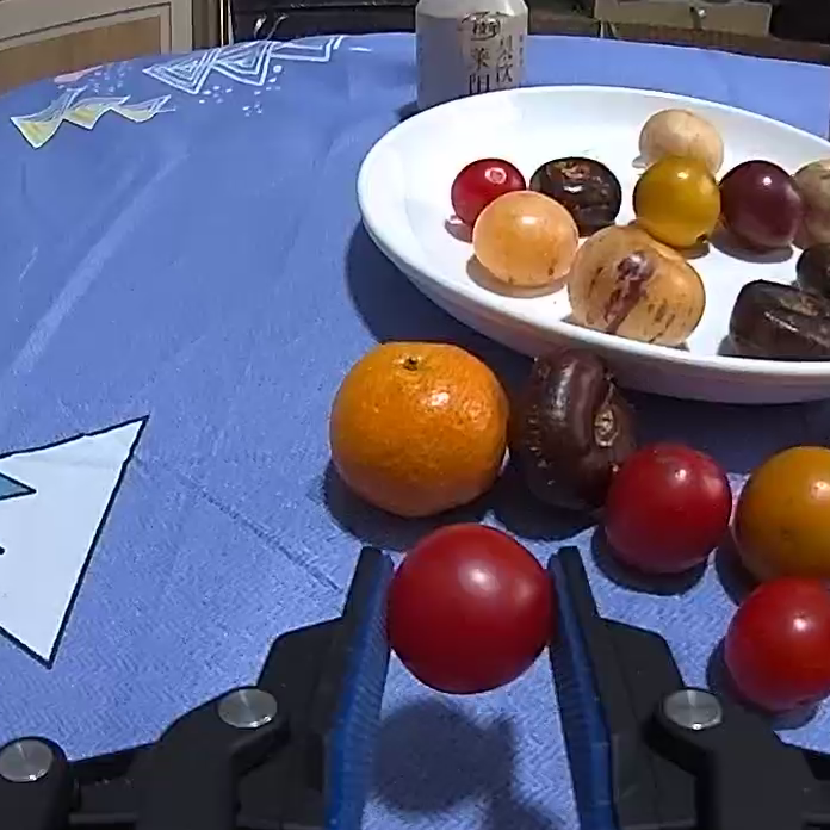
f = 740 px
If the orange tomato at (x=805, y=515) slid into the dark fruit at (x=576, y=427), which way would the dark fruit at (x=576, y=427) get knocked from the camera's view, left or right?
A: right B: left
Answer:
B
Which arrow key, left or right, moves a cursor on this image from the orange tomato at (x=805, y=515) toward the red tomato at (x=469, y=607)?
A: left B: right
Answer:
A
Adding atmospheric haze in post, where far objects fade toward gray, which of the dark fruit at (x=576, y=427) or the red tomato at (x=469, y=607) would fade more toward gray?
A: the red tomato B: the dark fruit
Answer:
B
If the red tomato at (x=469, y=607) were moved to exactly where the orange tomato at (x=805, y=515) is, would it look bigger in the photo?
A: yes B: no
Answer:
B
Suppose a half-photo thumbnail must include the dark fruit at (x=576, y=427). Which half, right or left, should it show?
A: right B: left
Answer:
A
